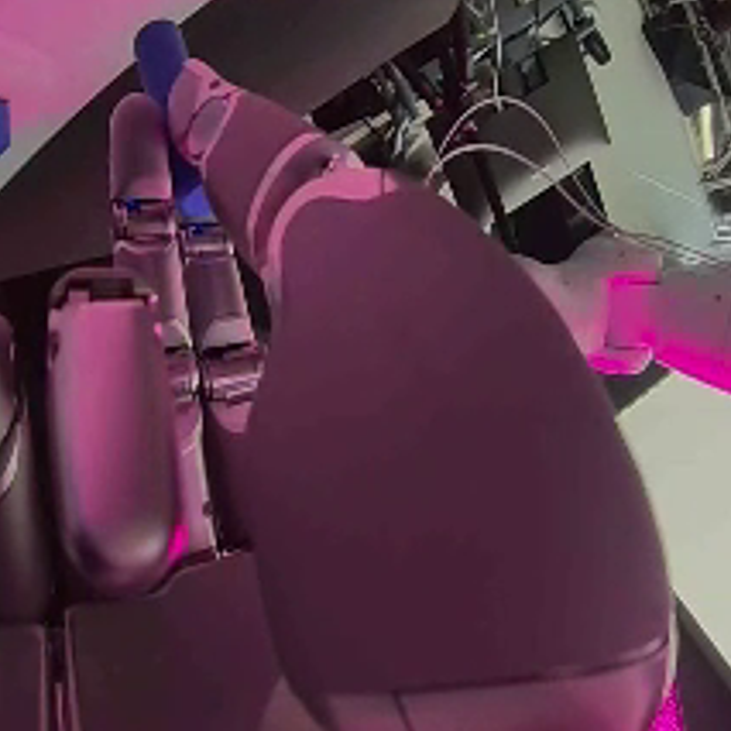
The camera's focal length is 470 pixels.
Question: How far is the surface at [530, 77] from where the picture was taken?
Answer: Roughly 141.1 centimetres.

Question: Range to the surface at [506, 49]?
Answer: I'd say 140.0 centimetres.

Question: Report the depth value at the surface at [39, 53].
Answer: Estimated at 14.7 centimetres.

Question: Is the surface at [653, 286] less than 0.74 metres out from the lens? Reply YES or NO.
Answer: YES

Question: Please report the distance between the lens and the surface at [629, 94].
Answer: Maybe 264.5 centimetres.

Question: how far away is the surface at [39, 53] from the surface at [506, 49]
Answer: I'd say 159.4 centimetres.

